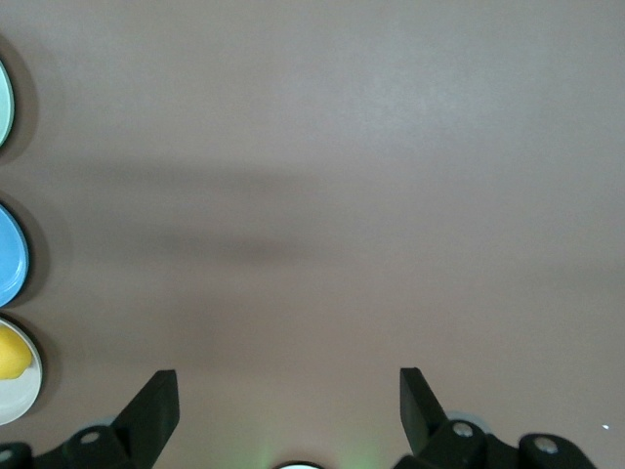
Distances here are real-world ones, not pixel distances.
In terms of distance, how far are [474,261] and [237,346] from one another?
37.8 cm

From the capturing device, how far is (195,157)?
517mm

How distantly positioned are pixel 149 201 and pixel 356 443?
50.9 cm

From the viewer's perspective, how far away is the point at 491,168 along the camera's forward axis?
50.4cm

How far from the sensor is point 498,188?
51.0cm

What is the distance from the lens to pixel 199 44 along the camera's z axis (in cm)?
47.8

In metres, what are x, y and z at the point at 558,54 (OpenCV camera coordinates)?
(0.301, -0.225, 0.463)

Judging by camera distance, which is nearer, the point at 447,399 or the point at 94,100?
the point at 94,100

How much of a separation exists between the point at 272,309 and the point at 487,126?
1.289 feet

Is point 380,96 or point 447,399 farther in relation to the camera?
point 447,399

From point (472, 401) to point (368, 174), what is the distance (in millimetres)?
400

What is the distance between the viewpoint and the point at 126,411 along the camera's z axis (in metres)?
0.12

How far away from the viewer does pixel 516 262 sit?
1.760 feet

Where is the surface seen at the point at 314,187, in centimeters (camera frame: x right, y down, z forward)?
(0.0, -6.7, 52.1)

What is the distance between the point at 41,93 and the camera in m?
0.50

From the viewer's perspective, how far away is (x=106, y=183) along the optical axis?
0.53 meters

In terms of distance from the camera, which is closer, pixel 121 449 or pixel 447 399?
pixel 121 449

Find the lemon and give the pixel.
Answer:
(10,354)
